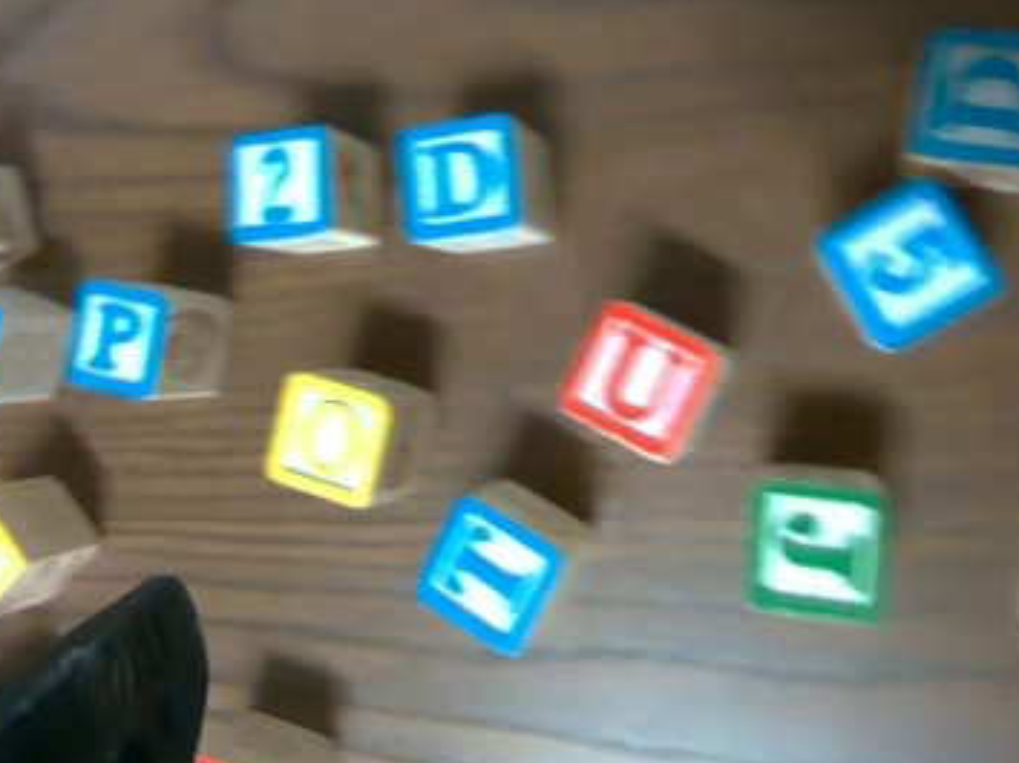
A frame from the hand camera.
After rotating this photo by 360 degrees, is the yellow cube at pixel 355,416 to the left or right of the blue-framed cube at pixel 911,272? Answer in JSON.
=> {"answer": "left"}
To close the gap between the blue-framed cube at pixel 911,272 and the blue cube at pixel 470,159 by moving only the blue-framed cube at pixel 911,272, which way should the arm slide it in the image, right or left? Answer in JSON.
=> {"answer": "left"}
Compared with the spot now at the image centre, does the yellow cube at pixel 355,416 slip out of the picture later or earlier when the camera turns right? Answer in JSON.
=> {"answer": "earlier"}
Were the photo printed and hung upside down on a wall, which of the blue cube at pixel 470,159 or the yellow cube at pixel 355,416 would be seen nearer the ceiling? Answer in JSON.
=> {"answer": "the yellow cube"}
